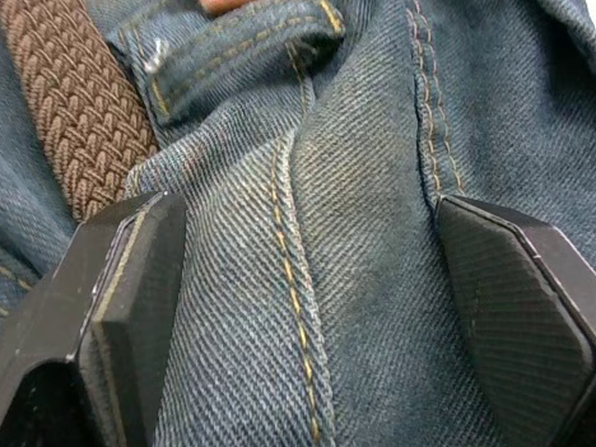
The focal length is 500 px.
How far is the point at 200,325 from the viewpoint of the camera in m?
0.084

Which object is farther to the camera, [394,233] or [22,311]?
[394,233]

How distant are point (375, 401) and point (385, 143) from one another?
49 millimetres

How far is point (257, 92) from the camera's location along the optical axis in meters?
0.114

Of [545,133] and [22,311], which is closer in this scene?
[22,311]

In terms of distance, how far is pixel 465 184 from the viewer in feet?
0.360

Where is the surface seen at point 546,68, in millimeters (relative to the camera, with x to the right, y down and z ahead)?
(54, -34, 111)

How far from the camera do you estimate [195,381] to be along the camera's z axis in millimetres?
79

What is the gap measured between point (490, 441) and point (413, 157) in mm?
54

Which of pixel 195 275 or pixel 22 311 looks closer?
pixel 22 311

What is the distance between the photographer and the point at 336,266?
0.088 metres

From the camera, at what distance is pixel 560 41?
0.111 metres

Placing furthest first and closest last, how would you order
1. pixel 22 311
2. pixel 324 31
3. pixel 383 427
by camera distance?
1. pixel 324 31
2. pixel 383 427
3. pixel 22 311

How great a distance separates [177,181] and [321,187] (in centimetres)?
3.1

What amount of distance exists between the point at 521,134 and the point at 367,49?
0.038m

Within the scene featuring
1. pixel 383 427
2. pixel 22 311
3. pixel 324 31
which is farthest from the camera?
pixel 324 31

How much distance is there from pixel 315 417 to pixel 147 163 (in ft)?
0.203

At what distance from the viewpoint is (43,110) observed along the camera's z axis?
10.3 cm

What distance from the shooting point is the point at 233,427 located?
0.245ft

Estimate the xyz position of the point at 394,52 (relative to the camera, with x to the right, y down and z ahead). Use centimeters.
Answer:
(2.1, -3.8, 11.2)

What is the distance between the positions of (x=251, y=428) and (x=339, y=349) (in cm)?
1.8

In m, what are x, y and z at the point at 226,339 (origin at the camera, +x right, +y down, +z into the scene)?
(-0.012, 0.019, 0.081)

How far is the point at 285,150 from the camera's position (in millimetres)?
97
